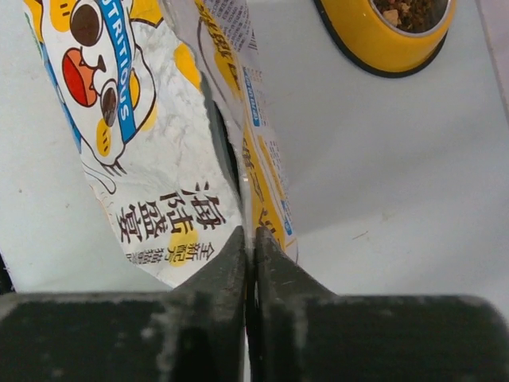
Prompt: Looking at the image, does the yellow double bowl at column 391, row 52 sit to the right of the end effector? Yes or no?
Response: yes

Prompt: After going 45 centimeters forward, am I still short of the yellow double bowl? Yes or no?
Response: no

